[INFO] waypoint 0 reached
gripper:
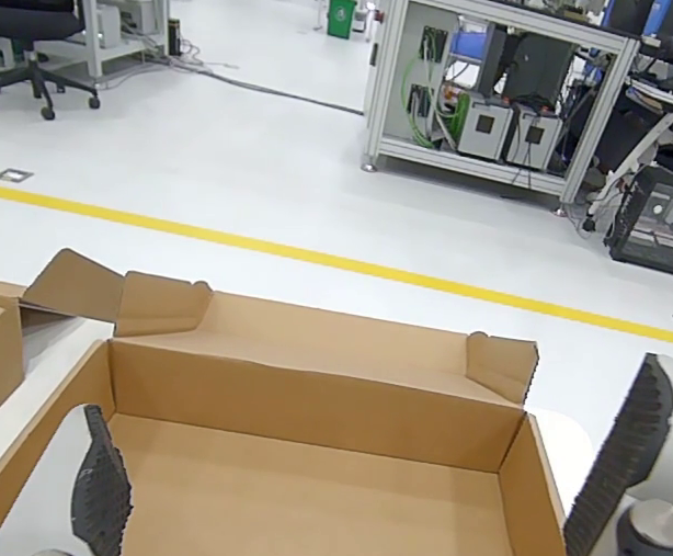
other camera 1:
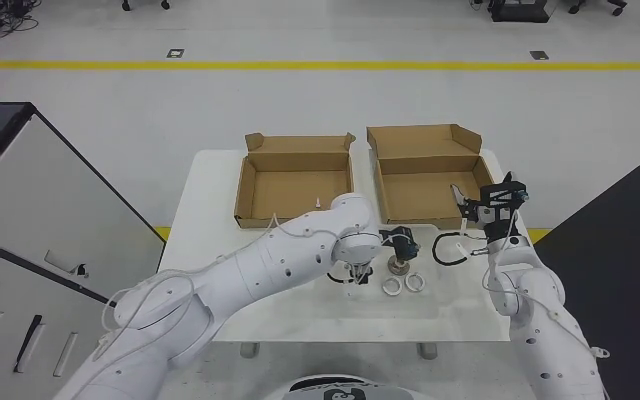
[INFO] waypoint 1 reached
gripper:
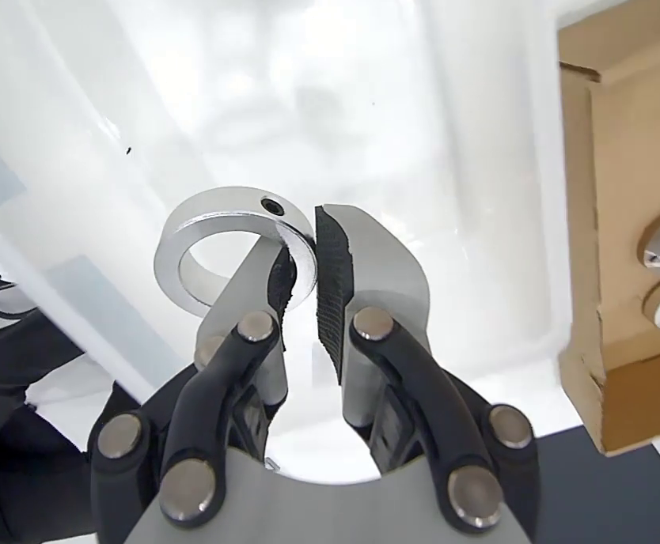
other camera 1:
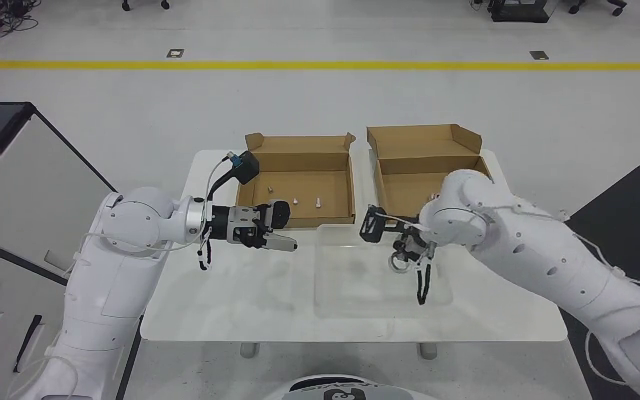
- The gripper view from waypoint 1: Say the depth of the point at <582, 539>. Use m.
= 0.71
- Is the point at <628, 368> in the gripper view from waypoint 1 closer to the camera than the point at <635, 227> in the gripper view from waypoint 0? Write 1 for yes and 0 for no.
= 1
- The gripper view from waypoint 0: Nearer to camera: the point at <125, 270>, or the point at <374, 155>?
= point at <125, 270>
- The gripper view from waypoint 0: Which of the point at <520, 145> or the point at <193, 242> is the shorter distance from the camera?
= point at <193, 242>
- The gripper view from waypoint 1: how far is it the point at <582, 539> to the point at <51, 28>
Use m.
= 1.03
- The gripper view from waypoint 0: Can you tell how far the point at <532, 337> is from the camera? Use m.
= 1.87
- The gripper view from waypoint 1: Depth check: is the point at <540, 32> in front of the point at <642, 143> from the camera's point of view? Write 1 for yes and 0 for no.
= 1
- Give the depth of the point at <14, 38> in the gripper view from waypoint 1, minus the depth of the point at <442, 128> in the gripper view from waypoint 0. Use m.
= -2.69
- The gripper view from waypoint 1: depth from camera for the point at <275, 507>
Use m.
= 0.06
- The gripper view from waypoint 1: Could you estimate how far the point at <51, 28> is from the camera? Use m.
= 0.17
